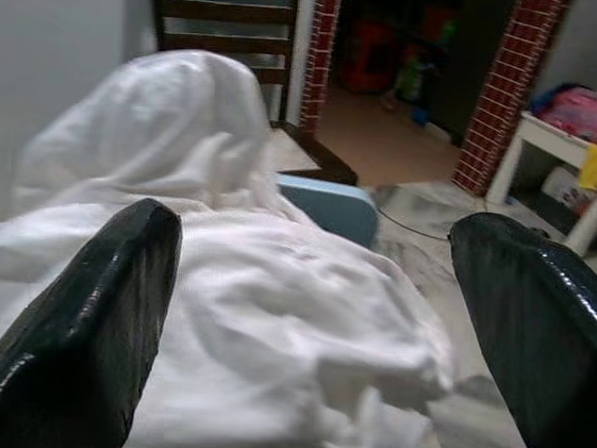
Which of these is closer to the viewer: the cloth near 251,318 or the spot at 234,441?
the spot at 234,441

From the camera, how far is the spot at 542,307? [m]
about 0.070 meters

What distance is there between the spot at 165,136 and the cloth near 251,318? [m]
about 0.137 meters

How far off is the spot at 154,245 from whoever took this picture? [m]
about 0.080 meters

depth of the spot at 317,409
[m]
about 0.220 meters

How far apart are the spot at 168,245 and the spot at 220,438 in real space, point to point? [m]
about 0.140 meters

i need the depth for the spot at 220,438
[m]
about 0.194 meters

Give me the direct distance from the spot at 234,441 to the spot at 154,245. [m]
about 0.150 meters

